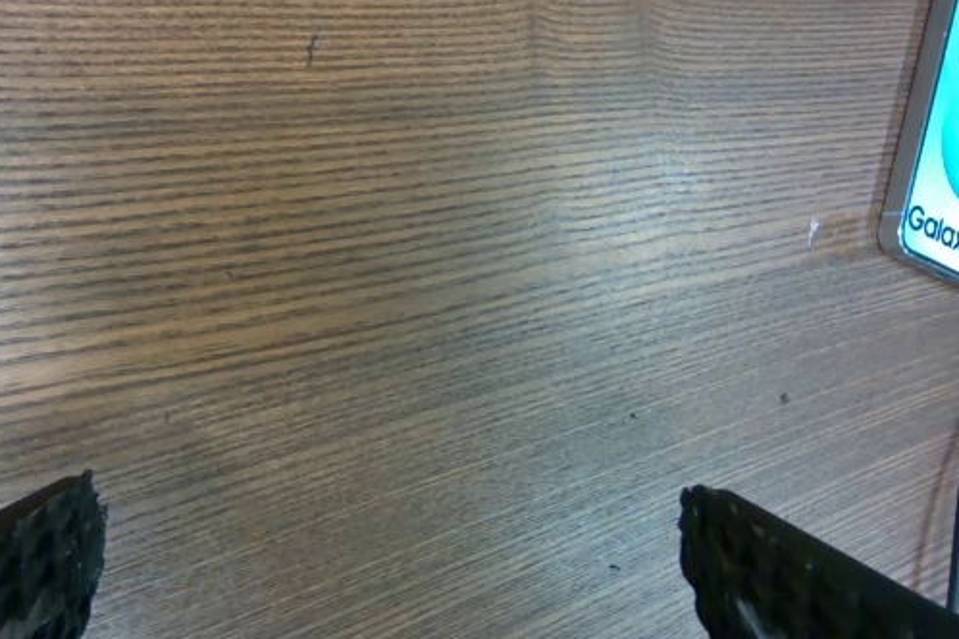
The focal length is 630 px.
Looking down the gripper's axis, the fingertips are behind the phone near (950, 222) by 6 inches.
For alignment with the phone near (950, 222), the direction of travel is right.
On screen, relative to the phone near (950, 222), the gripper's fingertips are lower.
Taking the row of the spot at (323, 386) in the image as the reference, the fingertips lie below it.
